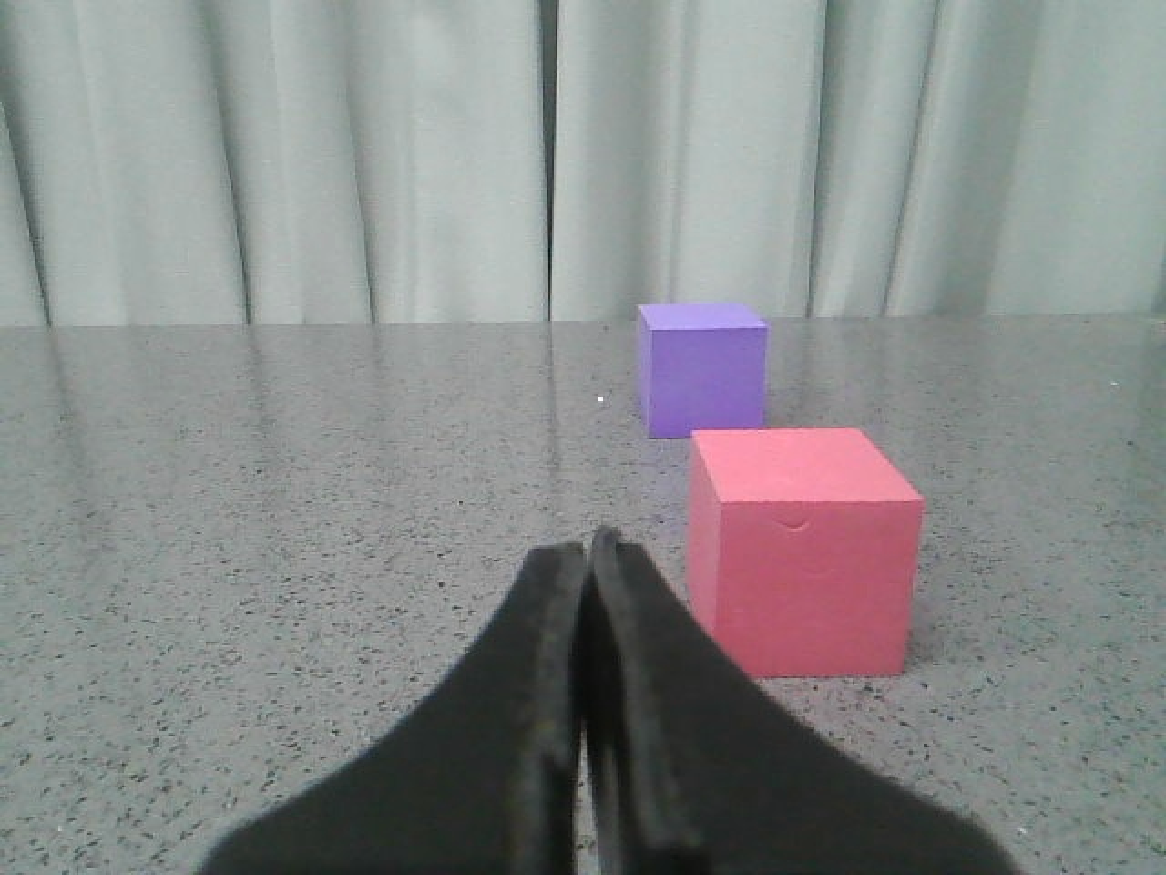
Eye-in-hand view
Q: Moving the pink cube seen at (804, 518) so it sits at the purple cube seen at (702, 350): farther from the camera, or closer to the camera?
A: farther
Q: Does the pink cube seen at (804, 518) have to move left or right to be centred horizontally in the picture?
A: left
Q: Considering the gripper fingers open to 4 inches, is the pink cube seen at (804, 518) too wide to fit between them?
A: no
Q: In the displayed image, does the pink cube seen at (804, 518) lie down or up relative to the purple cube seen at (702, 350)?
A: down
